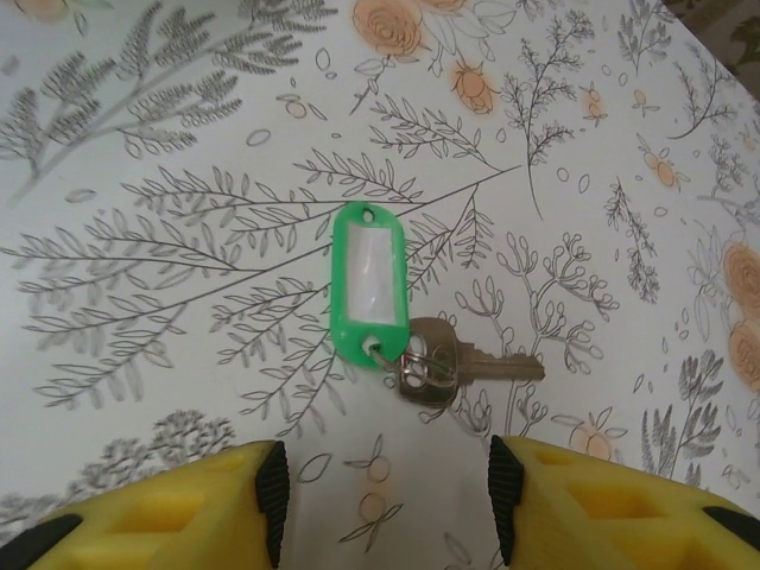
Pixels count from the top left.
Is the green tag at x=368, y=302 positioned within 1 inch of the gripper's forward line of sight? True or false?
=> True.
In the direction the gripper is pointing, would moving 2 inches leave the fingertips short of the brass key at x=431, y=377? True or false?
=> False.
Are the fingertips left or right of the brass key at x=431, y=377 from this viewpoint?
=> left
